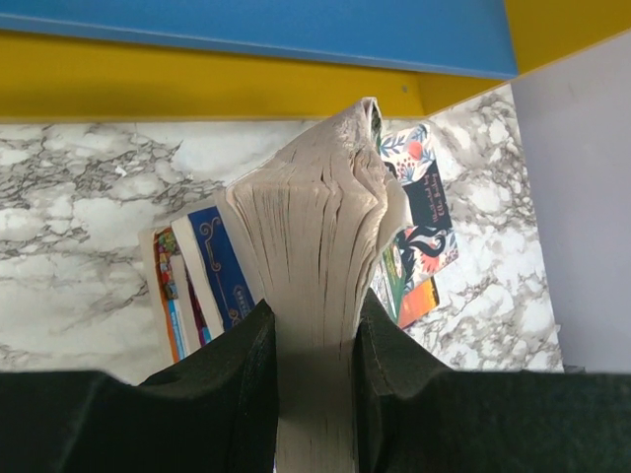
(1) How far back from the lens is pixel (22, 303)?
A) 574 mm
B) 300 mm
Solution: B
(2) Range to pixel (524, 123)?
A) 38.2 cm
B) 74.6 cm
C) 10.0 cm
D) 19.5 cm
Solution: B
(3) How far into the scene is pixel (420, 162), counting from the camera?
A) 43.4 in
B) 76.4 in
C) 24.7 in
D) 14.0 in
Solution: D
